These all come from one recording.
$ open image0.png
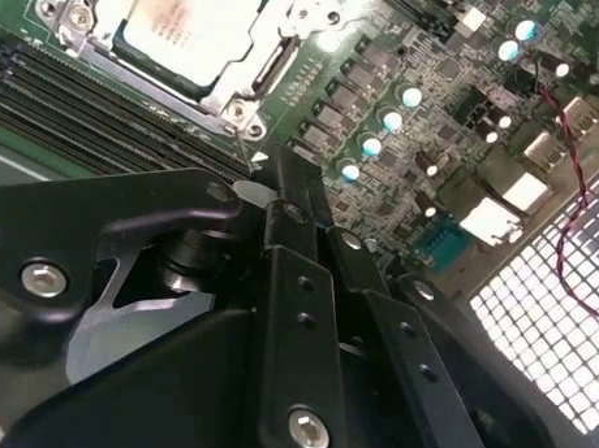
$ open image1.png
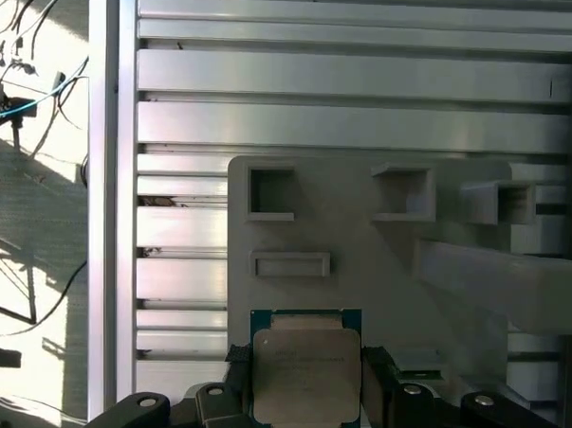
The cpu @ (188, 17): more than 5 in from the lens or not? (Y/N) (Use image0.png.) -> Y
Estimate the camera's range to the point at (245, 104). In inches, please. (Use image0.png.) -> around 8.4 in
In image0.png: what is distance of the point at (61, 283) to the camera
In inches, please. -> around 2.7 in
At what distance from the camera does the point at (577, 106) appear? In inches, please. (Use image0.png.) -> around 8.7 in
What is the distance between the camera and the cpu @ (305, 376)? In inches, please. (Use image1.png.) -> around 5.6 in
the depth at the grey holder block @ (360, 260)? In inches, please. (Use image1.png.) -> around 11.1 in
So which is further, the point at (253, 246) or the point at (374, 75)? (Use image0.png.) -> the point at (374, 75)
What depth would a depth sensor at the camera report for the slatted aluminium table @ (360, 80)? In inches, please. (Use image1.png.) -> around 11.3 in
